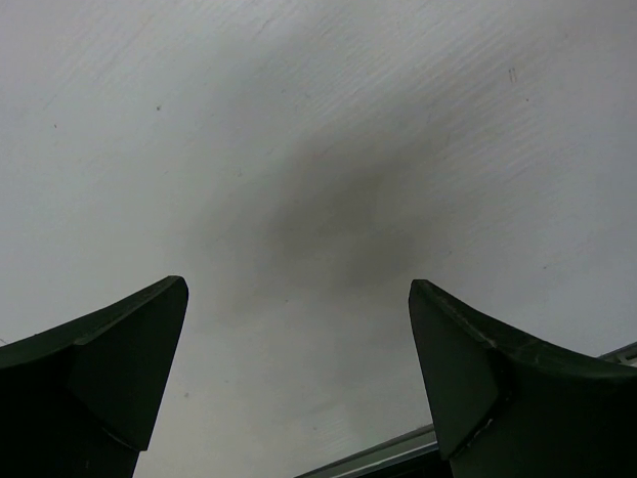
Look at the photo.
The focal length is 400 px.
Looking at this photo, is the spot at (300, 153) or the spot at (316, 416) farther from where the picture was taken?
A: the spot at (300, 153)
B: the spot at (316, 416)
B
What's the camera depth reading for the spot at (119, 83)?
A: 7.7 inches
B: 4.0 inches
A
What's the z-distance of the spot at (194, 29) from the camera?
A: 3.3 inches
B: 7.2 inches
B
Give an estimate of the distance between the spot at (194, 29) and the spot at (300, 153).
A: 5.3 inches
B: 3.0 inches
B
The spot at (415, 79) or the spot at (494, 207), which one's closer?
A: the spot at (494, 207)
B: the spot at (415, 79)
B
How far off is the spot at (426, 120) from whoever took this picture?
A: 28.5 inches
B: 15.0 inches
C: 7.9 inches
C
